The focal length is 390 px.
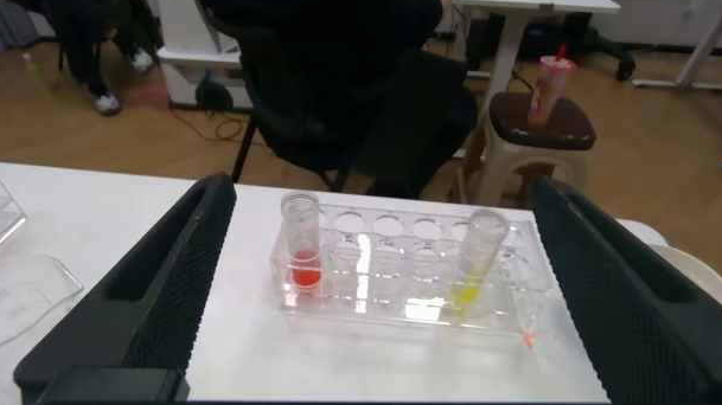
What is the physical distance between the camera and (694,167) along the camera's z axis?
1.838m

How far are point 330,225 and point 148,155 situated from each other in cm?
161.6

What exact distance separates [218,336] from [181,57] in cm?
189.2

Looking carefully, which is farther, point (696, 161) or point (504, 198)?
point (696, 161)

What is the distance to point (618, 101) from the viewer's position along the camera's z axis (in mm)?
2318

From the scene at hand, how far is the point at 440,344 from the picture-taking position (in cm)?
35.0

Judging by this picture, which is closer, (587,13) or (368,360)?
(368,360)

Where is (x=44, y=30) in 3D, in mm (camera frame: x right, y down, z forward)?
(-2293, -1249, 2716)

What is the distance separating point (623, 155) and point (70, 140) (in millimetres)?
2693

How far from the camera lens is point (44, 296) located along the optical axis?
1.213ft

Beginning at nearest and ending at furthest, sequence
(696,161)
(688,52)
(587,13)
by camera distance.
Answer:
(696,161) → (587,13) → (688,52)

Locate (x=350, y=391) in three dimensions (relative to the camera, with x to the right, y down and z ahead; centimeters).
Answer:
(-0.9, 15.6, 31.6)

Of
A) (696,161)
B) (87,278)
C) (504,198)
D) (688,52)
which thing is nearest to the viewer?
(87,278)

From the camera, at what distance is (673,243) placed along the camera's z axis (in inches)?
57.65

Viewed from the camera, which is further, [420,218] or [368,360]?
[420,218]

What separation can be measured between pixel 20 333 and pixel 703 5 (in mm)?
3959

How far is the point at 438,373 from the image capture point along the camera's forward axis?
330 mm

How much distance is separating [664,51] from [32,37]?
4.690 m

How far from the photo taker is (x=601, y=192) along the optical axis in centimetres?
167.6

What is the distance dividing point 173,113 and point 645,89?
284.2 cm

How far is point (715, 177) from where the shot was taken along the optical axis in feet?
5.867

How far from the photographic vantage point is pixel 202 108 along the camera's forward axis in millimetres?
2039

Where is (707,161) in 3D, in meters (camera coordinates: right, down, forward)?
(1.675, -0.198, 1.875)
